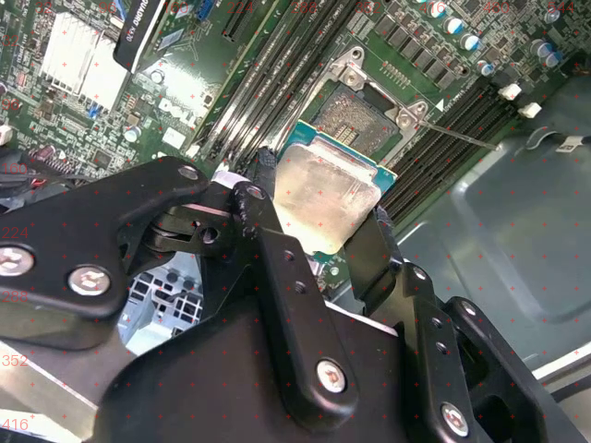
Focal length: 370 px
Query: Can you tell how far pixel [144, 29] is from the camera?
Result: 152 millimeters
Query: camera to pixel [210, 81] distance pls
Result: 231 millimeters
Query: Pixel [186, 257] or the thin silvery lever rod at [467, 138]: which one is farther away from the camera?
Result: Pixel [186, 257]
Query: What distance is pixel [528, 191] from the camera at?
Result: 219 millimeters
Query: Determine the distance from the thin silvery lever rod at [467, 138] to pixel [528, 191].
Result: 54 millimeters
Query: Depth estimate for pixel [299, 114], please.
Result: 241 millimeters
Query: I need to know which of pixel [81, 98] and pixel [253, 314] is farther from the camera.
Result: Pixel [81, 98]
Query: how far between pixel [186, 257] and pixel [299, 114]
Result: 173 millimeters
